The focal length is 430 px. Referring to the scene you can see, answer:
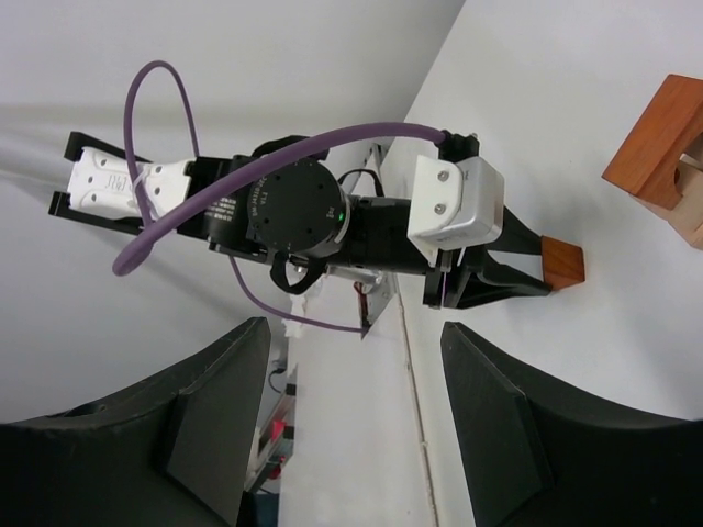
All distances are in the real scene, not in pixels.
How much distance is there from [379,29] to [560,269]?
655 millimetres

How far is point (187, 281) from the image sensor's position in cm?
124.4

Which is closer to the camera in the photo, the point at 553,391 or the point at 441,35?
the point at 553,391

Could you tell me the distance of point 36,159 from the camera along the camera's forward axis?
948mm

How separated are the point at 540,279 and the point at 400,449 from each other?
280 mm

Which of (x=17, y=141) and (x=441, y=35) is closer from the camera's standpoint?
(x=441, y=35)

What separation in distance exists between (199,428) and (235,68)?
0.887m

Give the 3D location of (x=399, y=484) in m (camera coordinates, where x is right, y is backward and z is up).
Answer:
(0.046, -0.502, -0.252)

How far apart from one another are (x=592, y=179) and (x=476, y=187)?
0.184m

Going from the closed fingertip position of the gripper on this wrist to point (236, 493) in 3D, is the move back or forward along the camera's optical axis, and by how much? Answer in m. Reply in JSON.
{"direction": "back", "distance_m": 0.036}

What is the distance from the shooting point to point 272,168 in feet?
0.619

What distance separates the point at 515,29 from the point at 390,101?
1.335 feet

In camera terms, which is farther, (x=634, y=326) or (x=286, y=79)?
(x=286, y=79)

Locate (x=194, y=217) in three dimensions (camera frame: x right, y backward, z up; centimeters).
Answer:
(-12.9, -33.7, 4.0)

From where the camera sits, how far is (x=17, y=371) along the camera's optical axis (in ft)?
4.676

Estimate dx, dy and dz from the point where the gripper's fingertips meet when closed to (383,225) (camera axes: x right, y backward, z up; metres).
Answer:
(0.020, -0.159, 0.052)

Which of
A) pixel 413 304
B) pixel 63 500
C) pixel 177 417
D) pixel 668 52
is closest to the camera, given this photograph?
pixel 63 500

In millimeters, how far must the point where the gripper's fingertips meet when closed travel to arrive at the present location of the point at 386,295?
521

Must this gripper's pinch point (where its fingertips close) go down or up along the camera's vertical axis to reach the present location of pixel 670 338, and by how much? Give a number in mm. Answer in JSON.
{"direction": "down", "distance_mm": 21}

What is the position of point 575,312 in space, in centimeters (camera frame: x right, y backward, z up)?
(16.7, -33.2, -3.4)

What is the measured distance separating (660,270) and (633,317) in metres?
0.035

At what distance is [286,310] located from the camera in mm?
1346

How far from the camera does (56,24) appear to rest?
0.767m

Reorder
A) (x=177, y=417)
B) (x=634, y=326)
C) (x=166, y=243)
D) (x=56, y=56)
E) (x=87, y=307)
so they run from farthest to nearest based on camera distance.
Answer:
(x=87, y=307)
(x=166, y=243)
(x=56, y=56)
(x=634, y=326)
(x=177, y=417)

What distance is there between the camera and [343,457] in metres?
0.675

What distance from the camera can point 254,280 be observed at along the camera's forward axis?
4.136 feet

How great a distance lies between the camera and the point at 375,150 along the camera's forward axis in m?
0.922
